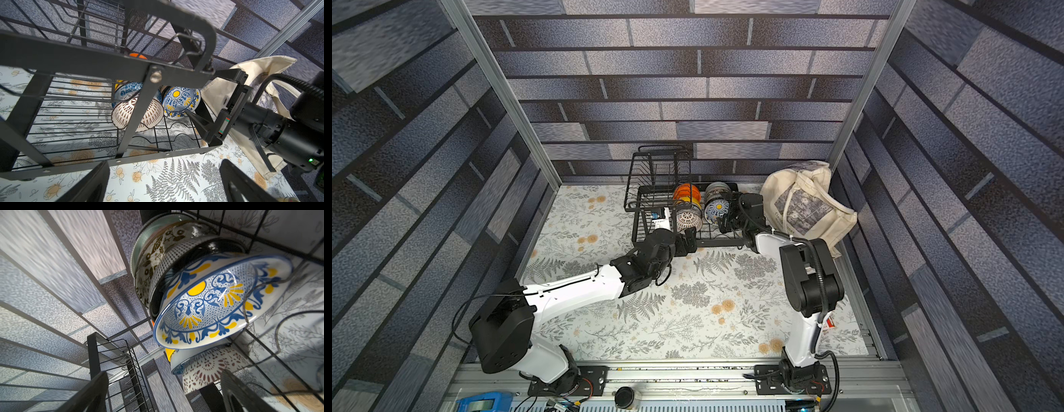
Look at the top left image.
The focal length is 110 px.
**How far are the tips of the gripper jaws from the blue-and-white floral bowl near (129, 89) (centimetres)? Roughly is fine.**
16cm from the fingertips.

